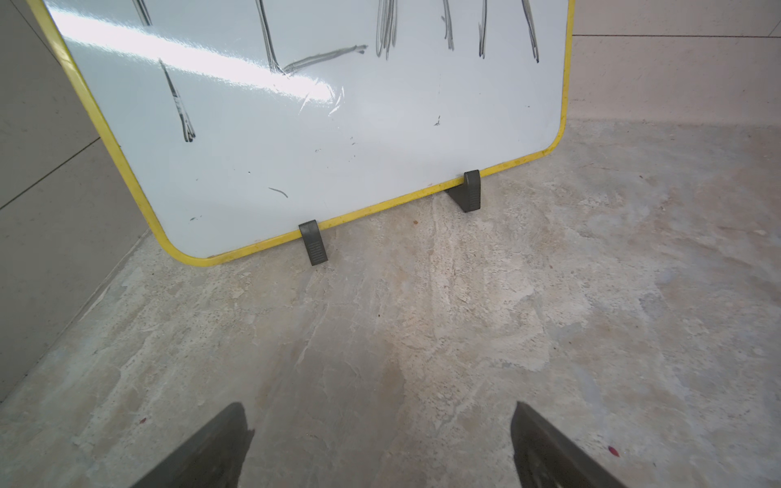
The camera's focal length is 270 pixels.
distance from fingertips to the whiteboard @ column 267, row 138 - 16.2cm
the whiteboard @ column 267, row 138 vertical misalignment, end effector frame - up by 7.2cm
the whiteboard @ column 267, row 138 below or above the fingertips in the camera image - above
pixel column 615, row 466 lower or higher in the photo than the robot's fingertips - lower
